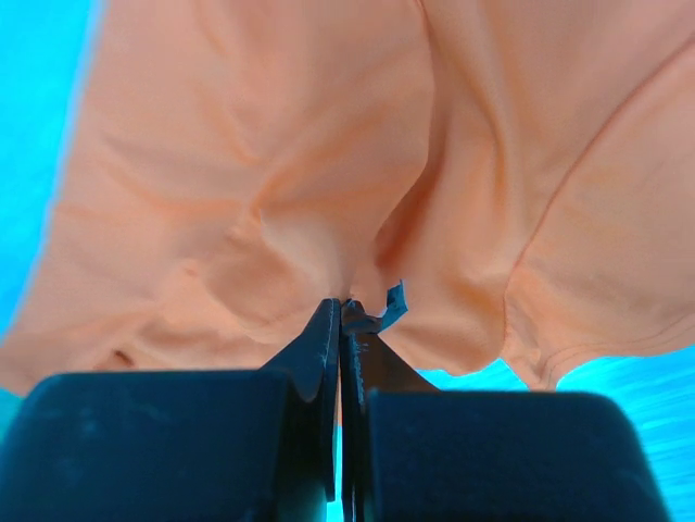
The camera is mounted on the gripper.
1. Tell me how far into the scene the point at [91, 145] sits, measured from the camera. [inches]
10.4 in
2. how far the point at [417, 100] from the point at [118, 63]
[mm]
168 mm
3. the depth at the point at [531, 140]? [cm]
19.3 cm
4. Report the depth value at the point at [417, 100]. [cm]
19.8 cm
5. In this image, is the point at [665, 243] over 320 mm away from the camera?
no
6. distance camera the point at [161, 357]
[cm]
32.3 cm
